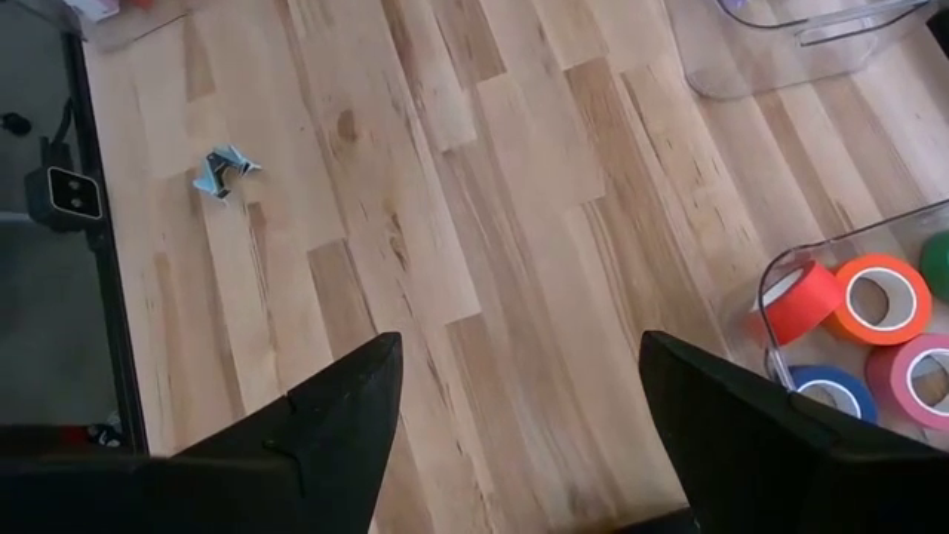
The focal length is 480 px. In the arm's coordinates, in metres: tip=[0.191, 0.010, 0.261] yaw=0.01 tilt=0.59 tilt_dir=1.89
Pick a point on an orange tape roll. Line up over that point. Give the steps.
Orange tape roll: at (887, 272)
Going straight down, the gripper lands at: (566, 361)
Error right in the picture ≈ 0.220 m
Error up in the picture ≈ 0.061 m
Picture right, in the arm's axes = (cos(yaw), sin(yaw)) = (cos(0.01), sin(0.01)) = (1.000, 0.010)
Picture up, in the arm's axes = (-sin(yaw), cos(yaw)) = (-0.010, 1.000)
Move = error right × picture right + error up × picture up = 0.220 × (1.000, 0.010) + 0.061 × (-0.010, 1.000) = (0.219, 0.063) m
Target = tip + move = (0.191, 0.010) + (0.219, 0.063) = (0.410, 0.073) m
Distance to move = √(0.219² + 0.063²) = 0.228 m
Lined up before moving (within 0.02 m)? 0.228 ≥ 0.02, so no
